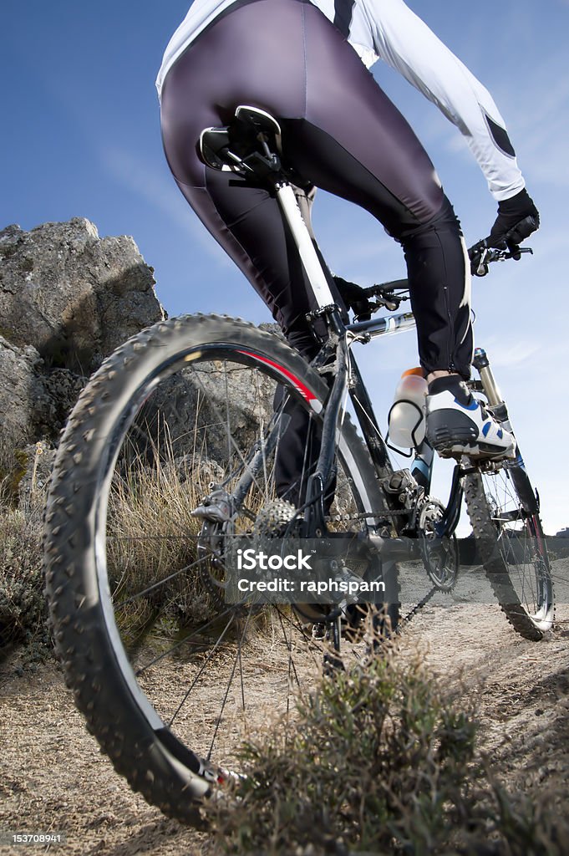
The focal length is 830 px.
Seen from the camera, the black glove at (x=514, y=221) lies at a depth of 162.3 cm.
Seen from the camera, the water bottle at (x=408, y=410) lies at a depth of 166.2 cm.
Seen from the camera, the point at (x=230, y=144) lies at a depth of 137.5 cm.
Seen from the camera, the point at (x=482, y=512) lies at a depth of 185.9 cm.
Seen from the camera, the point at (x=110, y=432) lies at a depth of 109.8 cm.
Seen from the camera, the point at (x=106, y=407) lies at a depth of 110.8 cm.
